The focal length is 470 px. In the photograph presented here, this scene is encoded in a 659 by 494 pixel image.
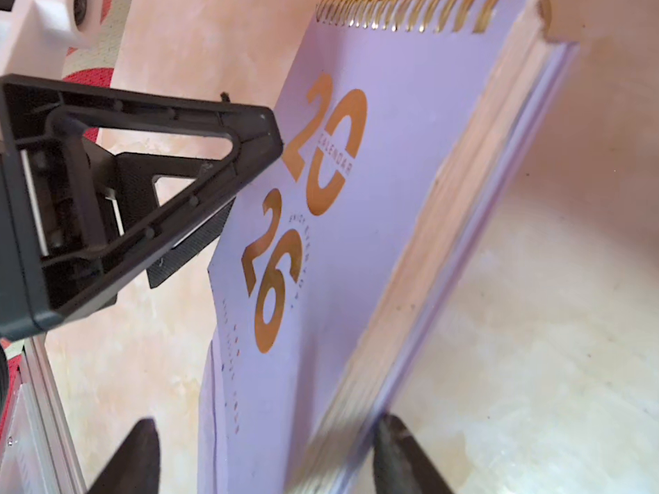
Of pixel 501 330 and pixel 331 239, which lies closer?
pixel 331 239

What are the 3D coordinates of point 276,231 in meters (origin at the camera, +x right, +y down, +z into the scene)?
(-0.020, -0.006, 0.165)

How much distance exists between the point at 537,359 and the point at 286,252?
82 millimetres

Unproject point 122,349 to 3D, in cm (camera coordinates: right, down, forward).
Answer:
(-15.7, 7.1, 34.3)

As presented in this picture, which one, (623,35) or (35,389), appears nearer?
(623,35)

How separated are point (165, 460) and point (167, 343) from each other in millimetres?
67

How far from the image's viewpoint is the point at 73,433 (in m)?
0.41

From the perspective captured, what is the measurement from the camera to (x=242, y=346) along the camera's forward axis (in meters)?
0.16

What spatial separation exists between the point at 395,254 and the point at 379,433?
3.3cm

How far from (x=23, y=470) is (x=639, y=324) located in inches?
22.91

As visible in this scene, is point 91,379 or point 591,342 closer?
point 591,342

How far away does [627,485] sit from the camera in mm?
145

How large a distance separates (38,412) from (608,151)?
0.55 m

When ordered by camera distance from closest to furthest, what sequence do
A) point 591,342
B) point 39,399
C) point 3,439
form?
1. point 591,342
2. point 39,399
3. point 3,439

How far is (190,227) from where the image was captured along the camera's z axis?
13.7 cm

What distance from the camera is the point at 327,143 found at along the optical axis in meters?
0.15

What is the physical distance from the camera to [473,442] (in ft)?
0.56

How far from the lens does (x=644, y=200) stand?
0.14 metres

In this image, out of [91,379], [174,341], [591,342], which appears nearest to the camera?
[591,342]

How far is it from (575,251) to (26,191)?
15.9cm

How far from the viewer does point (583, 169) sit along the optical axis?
14.8 centimetres

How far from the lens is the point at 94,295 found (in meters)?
0.13

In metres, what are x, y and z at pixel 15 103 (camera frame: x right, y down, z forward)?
(-0.092, -0.039, 0.120)
